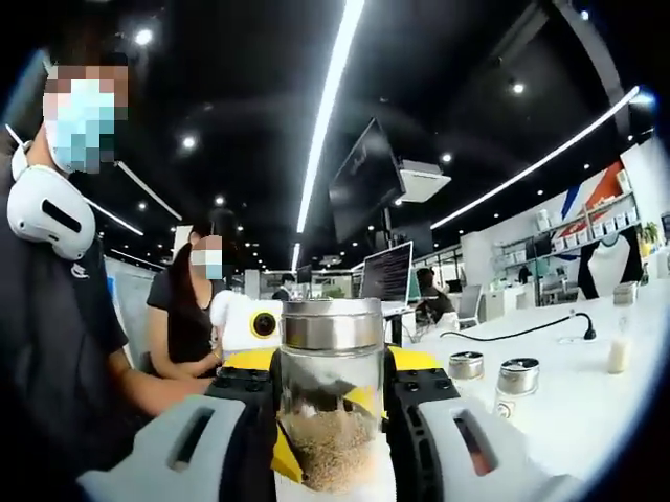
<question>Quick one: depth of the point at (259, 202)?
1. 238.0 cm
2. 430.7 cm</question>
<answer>2.</answer>
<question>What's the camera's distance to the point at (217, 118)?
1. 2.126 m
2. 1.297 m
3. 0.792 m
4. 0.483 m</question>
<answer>1.</answer>
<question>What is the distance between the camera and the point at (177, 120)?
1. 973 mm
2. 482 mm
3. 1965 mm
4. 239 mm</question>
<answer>3.</answer>
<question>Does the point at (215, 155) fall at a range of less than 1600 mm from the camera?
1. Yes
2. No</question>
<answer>2.</answer>
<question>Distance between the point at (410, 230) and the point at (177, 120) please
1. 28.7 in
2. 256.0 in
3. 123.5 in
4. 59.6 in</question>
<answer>3.</answer>
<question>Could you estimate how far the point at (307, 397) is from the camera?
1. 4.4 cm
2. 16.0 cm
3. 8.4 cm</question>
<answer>3.</answer>
